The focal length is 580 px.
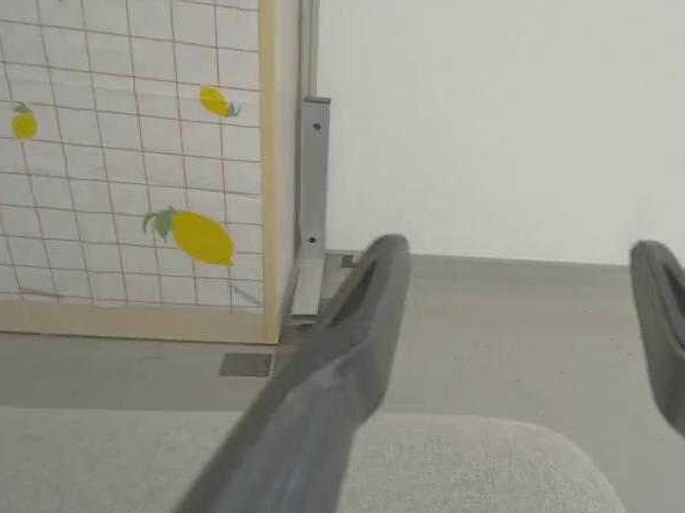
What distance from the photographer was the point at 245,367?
0.986m

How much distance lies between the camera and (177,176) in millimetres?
867

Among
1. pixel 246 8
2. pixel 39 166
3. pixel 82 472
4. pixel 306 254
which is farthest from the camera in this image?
pixel 306 254

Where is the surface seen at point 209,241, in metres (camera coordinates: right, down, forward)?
(-0.186, -0.025, 0.922)

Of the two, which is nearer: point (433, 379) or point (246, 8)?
point (246, 8)

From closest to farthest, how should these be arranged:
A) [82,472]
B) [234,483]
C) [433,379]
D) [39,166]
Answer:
[234,483]
[82,472]
[39,166]
[433,379]

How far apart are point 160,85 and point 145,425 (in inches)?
19.16

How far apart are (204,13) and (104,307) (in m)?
0.492

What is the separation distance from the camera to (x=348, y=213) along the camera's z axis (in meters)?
1.107

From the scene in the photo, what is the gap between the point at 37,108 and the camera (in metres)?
0.828

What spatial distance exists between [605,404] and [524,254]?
342mm

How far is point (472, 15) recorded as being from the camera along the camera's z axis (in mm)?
883

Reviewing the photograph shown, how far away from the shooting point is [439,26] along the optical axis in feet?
2.945

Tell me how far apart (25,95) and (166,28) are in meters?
0.204

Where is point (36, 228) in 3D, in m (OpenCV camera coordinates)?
(-0.414, -0.044, 0.931)

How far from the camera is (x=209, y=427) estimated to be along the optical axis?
0.464m

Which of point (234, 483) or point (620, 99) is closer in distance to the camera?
point (234, 483)

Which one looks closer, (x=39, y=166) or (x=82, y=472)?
(x=82, y=472)

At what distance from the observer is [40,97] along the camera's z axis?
81.9 cm

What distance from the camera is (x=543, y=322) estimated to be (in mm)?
1081

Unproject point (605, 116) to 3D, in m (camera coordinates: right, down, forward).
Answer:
(0.468, -0.251, 0.952)

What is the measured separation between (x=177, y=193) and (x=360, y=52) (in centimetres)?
35.0

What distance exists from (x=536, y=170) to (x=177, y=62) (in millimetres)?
617
